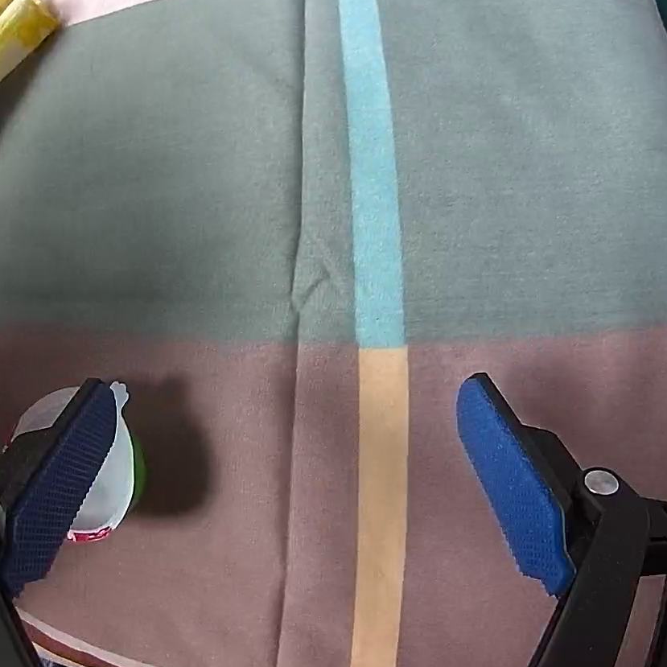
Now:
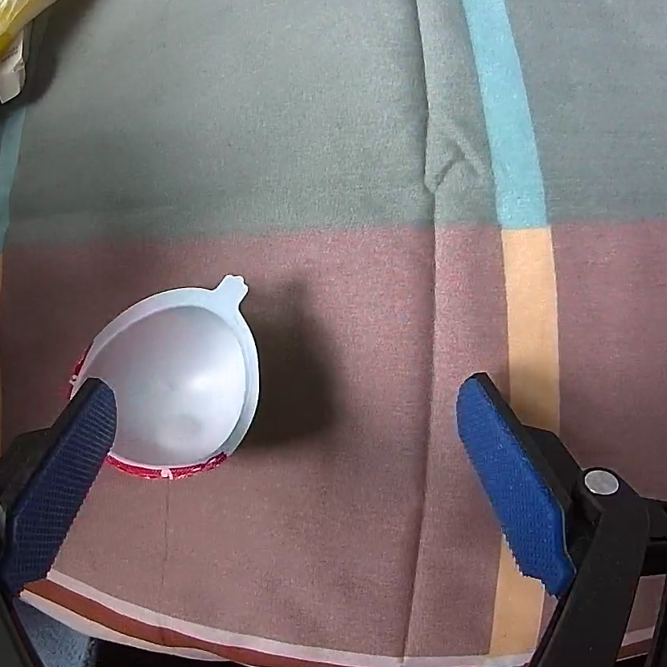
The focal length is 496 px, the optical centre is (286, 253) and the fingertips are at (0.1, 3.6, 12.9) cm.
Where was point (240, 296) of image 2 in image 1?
[123, 401]
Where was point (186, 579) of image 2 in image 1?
[99, 615]
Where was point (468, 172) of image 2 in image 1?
[331, 292]
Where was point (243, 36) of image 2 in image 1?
[148, 140]
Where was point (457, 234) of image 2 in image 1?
[317, 351]
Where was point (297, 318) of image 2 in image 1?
[176, 415]
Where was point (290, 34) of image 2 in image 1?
[188, 141]
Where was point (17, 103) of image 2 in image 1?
out of view
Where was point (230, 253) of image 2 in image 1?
[125, 353]
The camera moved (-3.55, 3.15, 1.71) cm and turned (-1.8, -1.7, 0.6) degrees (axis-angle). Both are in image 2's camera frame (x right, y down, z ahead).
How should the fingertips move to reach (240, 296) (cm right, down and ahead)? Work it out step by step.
Match in image 1: (123, 401)
Lens distortion: too large to triangulate
Depth by eye ~ 13.5 cm
Right of the camera = (x - centre x) * depth / focal length = (240 - 286) * 13.5 / 496 = -1.3 cm
Down from the camera = (y - centre y) * depth / focal length = (296 - 253) * 13.5 / 496 = 1.2 cm
From the fingertips = (right, down, depth) - fingertips = (-1.3, 1.2, 13.5) - (0.1, 3.6, 12.9) = (-1.4, -2.4, 0.6) cm
Would closing now pinch that exact spot? no
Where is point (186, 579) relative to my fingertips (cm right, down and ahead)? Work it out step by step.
Match in image 1: (99, 615)
Lens distortion: too large to triangulate
Depth by eye ~ 14.3 cm
Right of the camera ~ -3.5 cm
Down from the camera ~ 11.4 cm
From the fingertips = (right, down, depth) - fingertips = (-3.5, 11.4, 14.3) - (0.1, 3.6, 12.9) = (-3.6, 7.8, 1.4) cm
Would closing now pinch that exact spot? no
